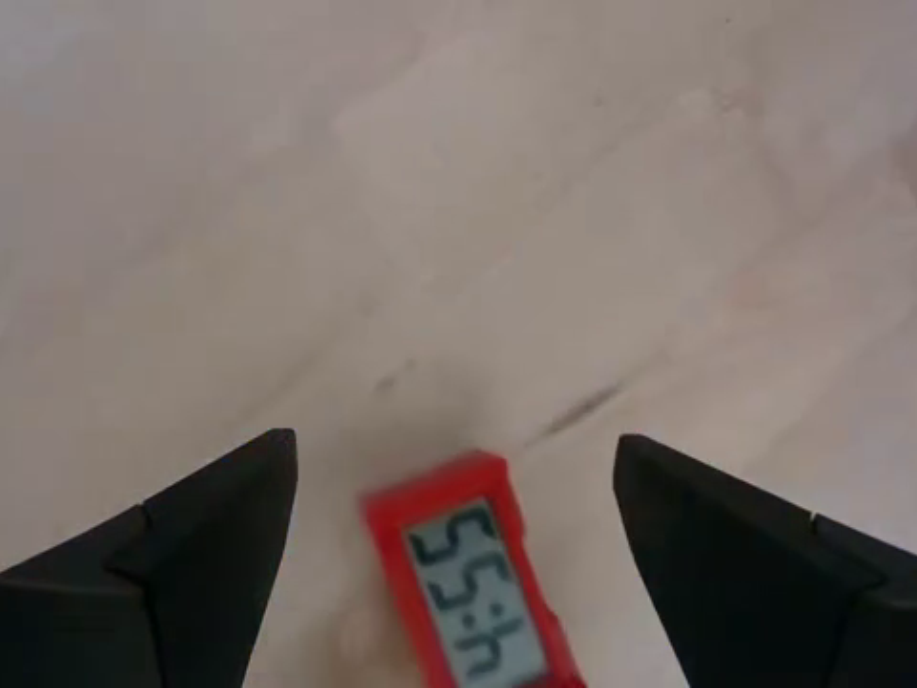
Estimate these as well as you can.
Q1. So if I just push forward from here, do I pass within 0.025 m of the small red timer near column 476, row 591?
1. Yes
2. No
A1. 2.

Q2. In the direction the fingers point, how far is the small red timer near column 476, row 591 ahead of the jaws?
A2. 17 mm

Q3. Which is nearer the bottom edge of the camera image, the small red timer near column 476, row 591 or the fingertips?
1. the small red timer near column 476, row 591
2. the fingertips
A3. 1.

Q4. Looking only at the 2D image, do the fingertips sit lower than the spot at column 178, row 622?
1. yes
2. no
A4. 2.

